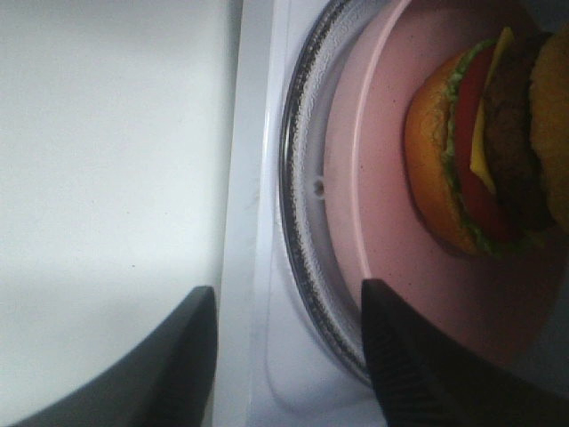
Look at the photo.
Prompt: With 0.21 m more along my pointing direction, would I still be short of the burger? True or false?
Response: false

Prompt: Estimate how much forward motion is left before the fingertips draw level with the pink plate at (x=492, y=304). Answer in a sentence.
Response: The along-axis distance from the fingertips to the pink plate works out to 0.111 m.

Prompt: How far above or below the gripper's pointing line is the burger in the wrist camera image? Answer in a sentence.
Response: Looking through the wrist camera, the vertical separation between the gripper's forward line and the burger is 0.025 m up.

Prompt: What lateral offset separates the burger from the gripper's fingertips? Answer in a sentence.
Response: I need to move sideways to line up with the burger, and the move is 0.090 m to the right.

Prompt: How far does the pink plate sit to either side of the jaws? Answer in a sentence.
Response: Laterally, the pink plate lies away from the gripper tips by 0.120 m to the right.

